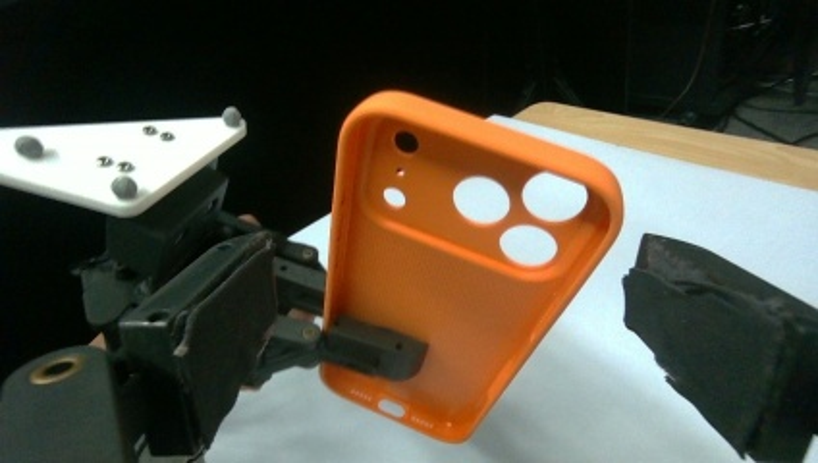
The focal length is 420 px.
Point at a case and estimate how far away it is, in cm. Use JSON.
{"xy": [463, 280], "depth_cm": 13.8}
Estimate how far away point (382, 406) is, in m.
0.205
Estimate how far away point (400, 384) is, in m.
0.197
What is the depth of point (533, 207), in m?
0.429
